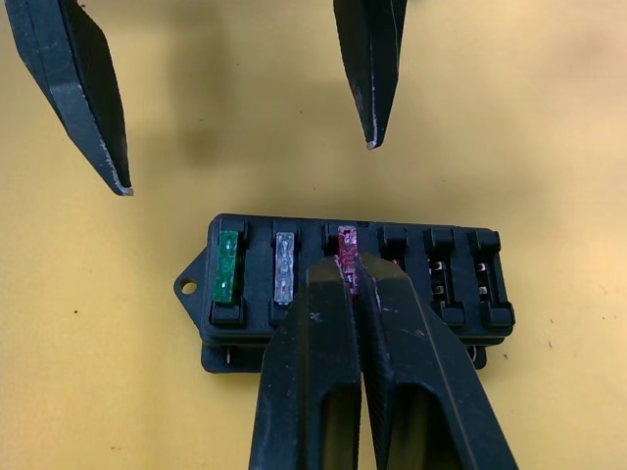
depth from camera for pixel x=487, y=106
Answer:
17.6 centimeters.
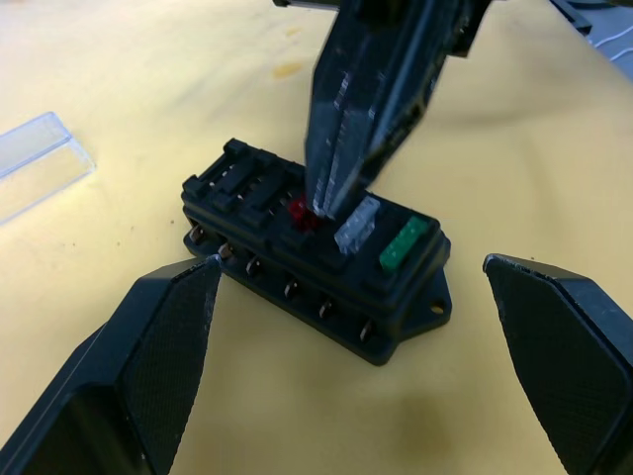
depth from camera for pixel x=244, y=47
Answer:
26.3 centimeters.
